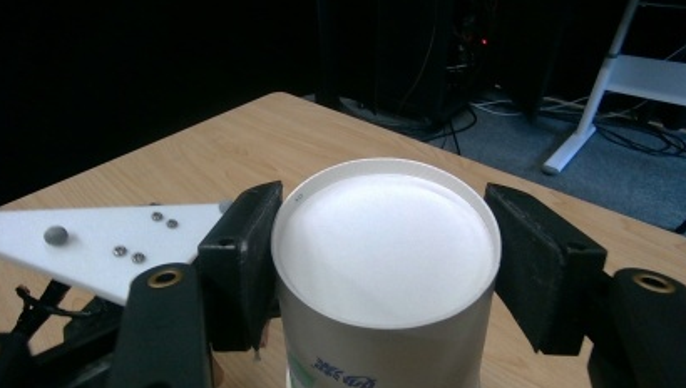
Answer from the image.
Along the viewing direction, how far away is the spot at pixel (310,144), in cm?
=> It's 58.6cm away.
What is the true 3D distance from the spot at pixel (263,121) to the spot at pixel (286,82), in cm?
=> Estimated: 95.5cm.
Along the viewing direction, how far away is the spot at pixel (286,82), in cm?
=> 154.7cm from the camera.
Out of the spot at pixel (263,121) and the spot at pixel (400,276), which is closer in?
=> I'd say the spot at pixel (400,276).
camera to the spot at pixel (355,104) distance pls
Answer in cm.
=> Somewhere near 187.5cm.
